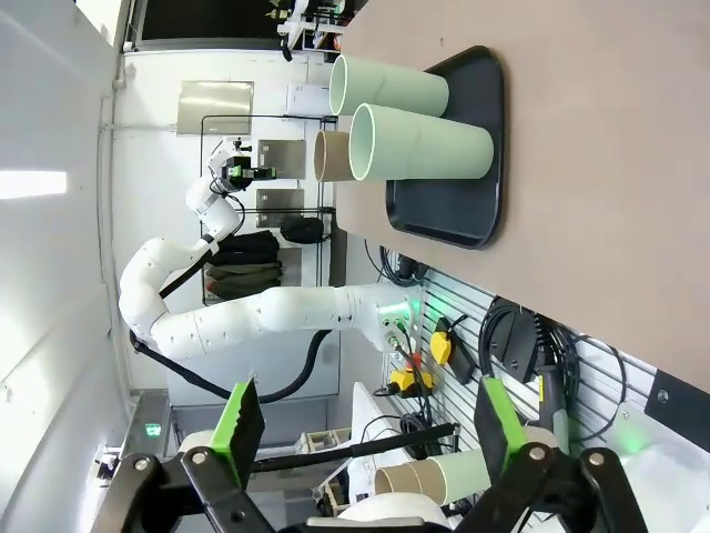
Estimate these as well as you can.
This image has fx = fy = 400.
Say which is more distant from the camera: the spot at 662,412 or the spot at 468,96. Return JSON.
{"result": "spot at 468,96"}
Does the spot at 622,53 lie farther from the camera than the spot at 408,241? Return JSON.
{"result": false}
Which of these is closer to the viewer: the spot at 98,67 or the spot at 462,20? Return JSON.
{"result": "spot at 462,20"}
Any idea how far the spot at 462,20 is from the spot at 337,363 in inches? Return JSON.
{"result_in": 172}
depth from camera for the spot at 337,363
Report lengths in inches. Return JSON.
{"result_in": 181}
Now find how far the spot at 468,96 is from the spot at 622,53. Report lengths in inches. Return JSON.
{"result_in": 10}
